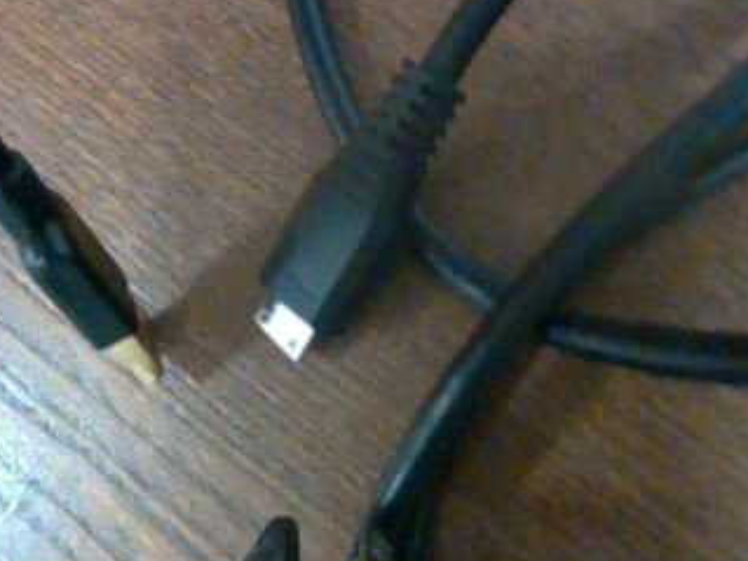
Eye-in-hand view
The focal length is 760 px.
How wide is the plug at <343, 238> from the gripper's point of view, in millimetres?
It's about 16 mm across.
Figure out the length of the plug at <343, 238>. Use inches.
1.7 in, roughly.
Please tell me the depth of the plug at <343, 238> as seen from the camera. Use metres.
Looks like 0.106 m.
